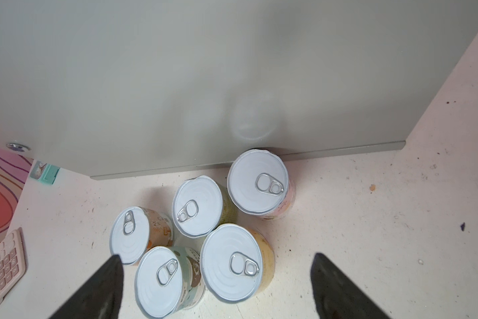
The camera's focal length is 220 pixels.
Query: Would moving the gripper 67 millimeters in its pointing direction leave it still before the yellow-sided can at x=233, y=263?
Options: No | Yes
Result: Yes
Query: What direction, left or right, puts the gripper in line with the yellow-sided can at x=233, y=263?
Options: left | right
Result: right
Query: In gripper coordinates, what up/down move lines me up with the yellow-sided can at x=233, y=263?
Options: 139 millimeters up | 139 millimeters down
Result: 139 millimeters down
